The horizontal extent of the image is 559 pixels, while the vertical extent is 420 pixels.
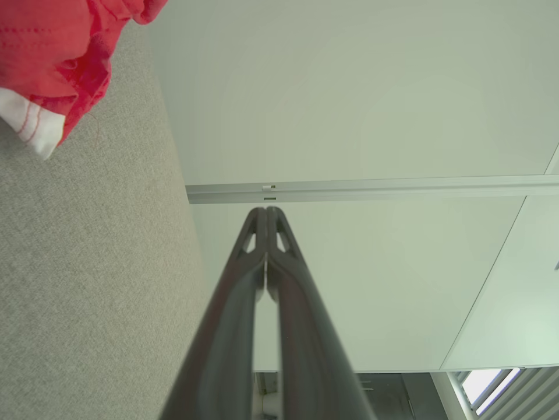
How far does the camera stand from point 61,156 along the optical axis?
173 mm

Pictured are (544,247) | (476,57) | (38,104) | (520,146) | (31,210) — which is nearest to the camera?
(38,104)

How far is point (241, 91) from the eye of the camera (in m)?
0.65

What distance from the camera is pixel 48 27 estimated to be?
0.284 feet

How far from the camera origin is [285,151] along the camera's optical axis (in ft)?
2.41

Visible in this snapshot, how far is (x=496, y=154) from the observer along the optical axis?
73.1cm

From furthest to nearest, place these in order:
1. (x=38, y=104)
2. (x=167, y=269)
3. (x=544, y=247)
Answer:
(x=544, y=247)
(x=167, y=269)
(x=38, y=104)

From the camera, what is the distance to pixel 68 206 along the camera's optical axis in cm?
17.9

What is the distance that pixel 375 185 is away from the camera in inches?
31.07

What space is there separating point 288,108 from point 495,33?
0.44 m

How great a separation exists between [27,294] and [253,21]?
2.029 feet

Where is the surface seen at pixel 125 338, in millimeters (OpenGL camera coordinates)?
(-139, -116, -246)

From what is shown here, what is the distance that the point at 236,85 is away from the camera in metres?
0.64

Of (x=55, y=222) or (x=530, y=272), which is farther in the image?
(x=530, y=272)

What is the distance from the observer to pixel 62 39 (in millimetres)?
94

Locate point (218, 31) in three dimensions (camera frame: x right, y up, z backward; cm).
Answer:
(-13.0, 38.4, -57.8)

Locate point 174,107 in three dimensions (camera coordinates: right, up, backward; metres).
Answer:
(-0.256, 0.253, -0.667)

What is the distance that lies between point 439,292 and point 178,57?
1.11m

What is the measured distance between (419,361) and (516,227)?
72.2 centimetres

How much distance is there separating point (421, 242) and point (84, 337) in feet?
3.02

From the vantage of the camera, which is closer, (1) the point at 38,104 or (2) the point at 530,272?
(1) the point at 38,104

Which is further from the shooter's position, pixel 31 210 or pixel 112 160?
pixel 112 160

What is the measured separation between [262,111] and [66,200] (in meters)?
0.56
